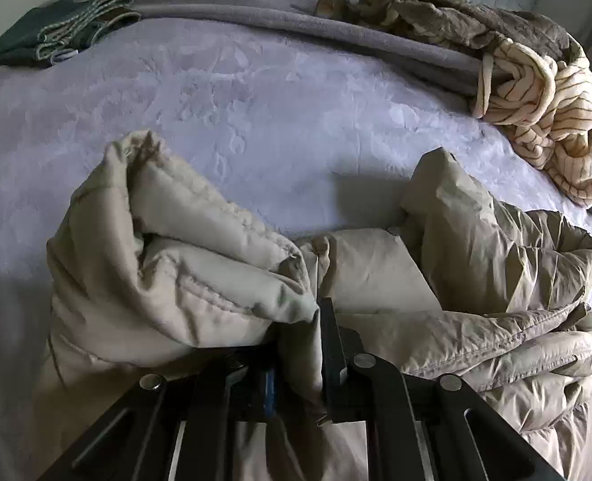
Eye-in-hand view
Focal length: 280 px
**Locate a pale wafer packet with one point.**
I don't see a pale wafer packet.

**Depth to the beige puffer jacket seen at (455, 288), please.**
Roughly 5.6 in

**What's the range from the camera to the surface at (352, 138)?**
Roughly 9.0 in

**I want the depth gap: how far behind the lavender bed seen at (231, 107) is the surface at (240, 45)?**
Roughly 2.2 in

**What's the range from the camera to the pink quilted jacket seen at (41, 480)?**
No pink quilted jacket in view, so I can't say.

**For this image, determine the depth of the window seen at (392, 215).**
I can't tell, because I don't see any window.

